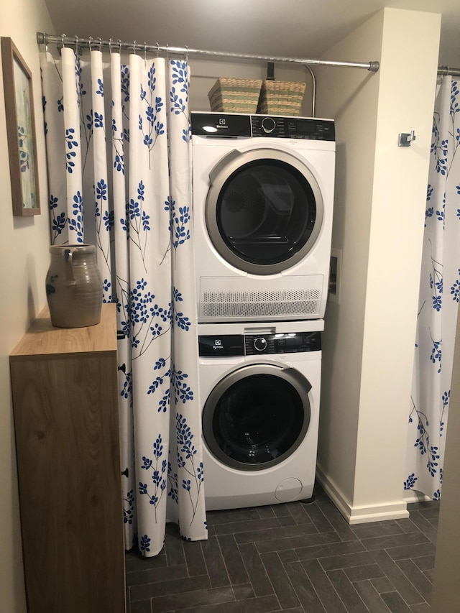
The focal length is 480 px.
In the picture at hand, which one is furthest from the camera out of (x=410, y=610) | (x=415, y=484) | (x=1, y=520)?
(x=415, y=484)

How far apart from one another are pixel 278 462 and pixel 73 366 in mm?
1492

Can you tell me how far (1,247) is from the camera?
1115 millimetres

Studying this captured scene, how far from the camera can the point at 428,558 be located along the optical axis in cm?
208

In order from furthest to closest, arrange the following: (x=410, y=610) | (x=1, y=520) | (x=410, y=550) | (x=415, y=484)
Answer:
(x=415, y=484) → (x=410, y=550) → (x=410, y=610) → (x=1, y=520)

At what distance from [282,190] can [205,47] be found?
36.0 inches

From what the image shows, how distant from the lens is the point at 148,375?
2012mm

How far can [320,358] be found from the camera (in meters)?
2.37

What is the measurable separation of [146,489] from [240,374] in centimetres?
65

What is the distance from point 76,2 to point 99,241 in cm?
95

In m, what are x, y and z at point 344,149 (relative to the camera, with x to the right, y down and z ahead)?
(0.56, -0.76, 2.33)

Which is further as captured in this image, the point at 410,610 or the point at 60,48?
the point at 60,48

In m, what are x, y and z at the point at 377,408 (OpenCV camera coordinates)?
(0.70, 0.48, 2.26)

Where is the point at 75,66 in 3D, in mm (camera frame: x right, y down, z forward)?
(-586, -912, 1814)

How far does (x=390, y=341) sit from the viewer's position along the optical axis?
2.21 meters

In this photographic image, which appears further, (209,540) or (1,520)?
(209,540)

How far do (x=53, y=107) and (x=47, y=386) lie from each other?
3.98 ft

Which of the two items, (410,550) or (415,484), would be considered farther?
(415,484)

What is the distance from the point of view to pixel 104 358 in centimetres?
120

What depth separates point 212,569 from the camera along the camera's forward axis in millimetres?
2006

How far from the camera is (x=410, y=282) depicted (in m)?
2.19

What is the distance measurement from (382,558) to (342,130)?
78.0 inches

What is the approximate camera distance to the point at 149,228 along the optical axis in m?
1.95
